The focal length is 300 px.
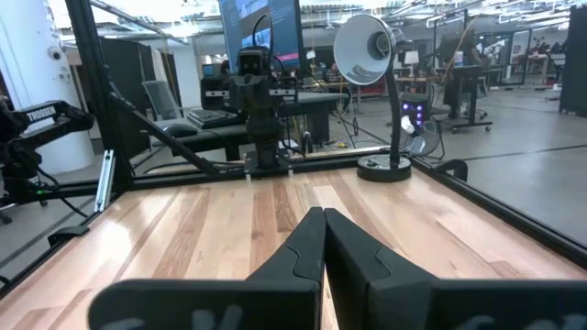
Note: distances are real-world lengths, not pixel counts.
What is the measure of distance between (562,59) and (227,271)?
6195mm

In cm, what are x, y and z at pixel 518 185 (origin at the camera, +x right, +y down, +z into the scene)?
(192.1, 16.3, 252.5)

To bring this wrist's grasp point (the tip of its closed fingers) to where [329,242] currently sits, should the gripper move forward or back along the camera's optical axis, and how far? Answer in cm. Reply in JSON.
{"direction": "back", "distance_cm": 2.3}

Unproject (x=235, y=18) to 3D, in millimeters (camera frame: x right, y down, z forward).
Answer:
(-243, -610, 1221)

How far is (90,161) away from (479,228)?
4288 millimetres

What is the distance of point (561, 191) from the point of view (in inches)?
93.13

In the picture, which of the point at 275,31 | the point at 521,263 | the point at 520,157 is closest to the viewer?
the point at 521,263

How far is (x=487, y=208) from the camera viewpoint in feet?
1.662

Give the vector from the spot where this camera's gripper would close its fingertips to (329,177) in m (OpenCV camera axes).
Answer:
(0.075, 0.008, 0.614)

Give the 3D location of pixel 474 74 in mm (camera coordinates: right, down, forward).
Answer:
(2659, -1356, 4353)

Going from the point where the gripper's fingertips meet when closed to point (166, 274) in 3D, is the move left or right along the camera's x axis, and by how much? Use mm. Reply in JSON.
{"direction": "left", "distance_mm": 186}

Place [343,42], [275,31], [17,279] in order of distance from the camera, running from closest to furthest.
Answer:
[17,279] → [343,42] → [275,31]

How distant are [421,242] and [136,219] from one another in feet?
1.687

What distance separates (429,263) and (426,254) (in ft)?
0.069

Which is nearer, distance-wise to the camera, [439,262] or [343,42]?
[439,262]

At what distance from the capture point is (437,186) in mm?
625

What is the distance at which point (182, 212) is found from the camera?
0.594m

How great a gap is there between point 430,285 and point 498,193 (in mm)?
2917

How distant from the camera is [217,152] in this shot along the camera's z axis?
1060 millimetres

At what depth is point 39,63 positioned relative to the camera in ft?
11.596

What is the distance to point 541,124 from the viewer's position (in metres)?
4.419

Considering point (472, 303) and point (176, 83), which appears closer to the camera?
point (472, 303)

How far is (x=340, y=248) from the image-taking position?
0.258 ft

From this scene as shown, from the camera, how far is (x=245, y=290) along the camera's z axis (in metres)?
0.035

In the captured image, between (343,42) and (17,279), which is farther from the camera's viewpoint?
(343,42)

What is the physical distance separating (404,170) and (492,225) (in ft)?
0.771

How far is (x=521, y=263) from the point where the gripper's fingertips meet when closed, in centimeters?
39.5
